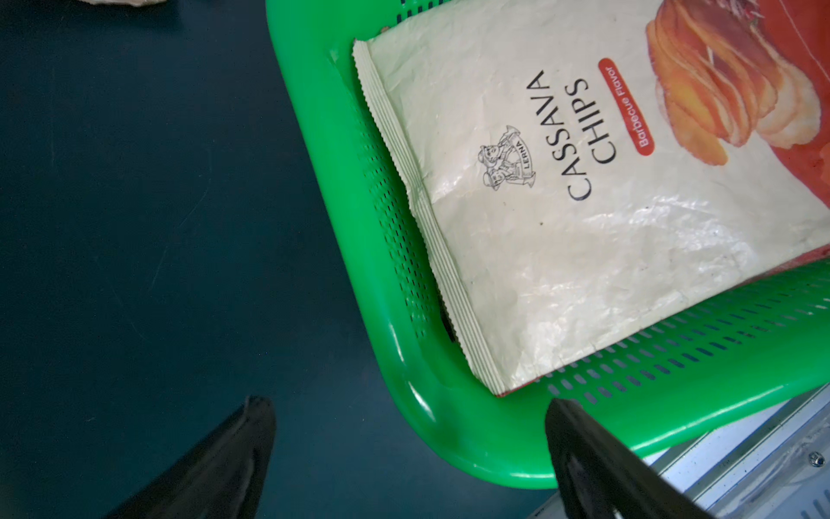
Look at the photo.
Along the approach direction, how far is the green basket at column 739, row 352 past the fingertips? 33 mm
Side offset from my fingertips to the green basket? right 145 mm
